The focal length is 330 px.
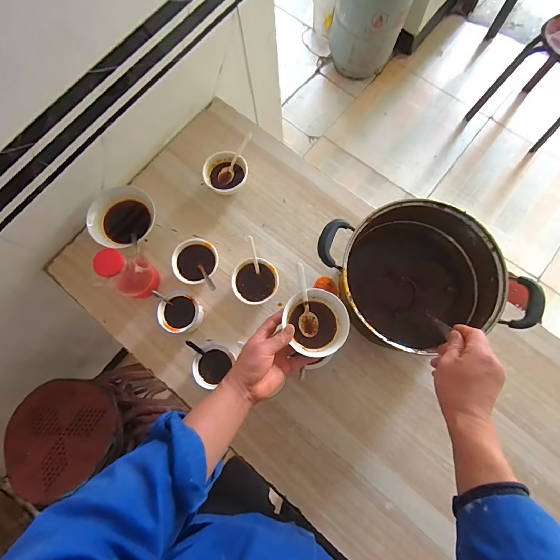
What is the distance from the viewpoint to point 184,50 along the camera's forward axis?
0.672 m

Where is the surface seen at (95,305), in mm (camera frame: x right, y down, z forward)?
(-412, 57, 734)

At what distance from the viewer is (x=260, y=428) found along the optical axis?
2.165 ft

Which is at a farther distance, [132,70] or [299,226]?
[299,226]

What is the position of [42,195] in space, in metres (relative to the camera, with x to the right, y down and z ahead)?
(-0.465, -0.167, 0.647)

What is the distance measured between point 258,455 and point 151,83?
769 millimetres

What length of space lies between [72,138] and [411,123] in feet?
5.090

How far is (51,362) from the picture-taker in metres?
1.066

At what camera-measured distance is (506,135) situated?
5.231 feet

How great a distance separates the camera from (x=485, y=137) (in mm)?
1611

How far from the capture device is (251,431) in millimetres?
659

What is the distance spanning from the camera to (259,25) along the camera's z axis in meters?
0.802

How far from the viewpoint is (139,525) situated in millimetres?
350

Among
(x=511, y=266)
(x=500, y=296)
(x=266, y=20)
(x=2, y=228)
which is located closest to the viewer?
(x=500, y=296)

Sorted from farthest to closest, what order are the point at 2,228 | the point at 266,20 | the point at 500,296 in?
the point at 266,20 > the point at 2,228 > the point at 500,296

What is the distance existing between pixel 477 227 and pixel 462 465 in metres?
0.393

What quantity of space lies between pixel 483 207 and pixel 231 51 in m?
1.316

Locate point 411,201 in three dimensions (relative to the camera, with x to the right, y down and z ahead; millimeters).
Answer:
(242, -144, 604)

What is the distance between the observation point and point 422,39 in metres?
1.755

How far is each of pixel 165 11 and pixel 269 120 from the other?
1.805ft

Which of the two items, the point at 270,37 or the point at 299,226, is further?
the point at 270,37

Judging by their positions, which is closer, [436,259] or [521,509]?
[521,509]

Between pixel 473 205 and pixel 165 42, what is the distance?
145.6 cm
